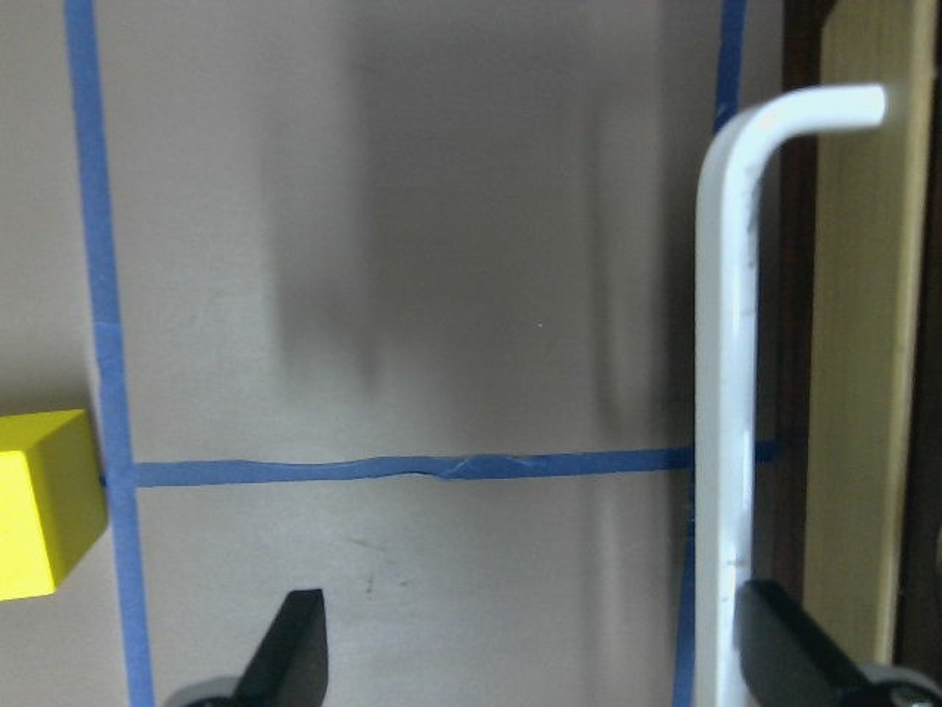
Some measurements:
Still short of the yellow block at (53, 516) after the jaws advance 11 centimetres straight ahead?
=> nope
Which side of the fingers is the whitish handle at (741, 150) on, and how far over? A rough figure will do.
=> right 2 inches
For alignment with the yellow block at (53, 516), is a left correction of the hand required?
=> yep
